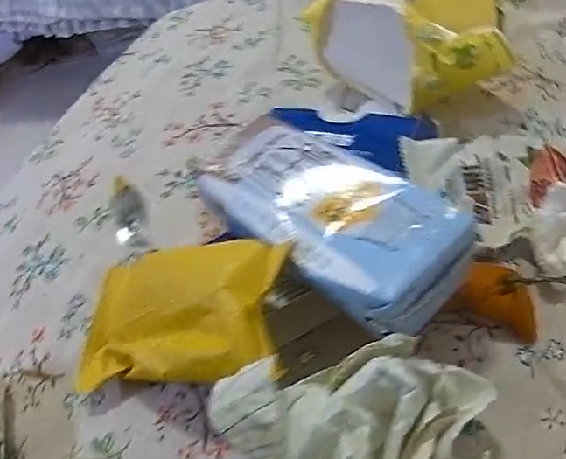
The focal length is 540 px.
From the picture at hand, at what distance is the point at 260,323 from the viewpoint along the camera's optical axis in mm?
184

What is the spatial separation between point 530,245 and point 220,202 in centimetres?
14.8

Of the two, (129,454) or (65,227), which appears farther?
(65,227)

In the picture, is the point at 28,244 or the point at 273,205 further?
the point at 28,244

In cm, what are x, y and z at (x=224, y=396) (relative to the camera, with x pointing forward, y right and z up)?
(17.8, -2.0, -5.7)

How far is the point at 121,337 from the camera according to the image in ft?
0.78

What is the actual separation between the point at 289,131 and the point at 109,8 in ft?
2.11

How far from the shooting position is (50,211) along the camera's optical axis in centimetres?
35.4

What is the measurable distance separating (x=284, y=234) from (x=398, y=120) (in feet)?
0.42

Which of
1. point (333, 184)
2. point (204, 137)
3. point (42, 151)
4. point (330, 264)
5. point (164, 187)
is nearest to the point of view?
point (330, 264)

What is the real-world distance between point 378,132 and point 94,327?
18.0 centimetres

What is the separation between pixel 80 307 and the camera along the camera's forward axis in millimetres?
283

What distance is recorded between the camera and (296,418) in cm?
16.2

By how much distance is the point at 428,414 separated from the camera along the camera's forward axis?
16.6 centimetres

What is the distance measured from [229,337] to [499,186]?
161 millimetres

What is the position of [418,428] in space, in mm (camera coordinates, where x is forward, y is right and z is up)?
(164, 45, -64)

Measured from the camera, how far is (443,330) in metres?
0.22

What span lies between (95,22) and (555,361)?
85.0cm

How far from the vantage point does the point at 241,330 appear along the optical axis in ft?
0.61

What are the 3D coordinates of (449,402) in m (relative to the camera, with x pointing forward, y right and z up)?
(0.170, 0.057, -0.057)

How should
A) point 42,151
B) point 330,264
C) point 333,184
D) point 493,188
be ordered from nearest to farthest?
point 330,264
point 333,184
point 493,188
point 42,151

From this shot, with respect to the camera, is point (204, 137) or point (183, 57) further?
point (183, 57)

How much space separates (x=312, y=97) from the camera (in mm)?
363
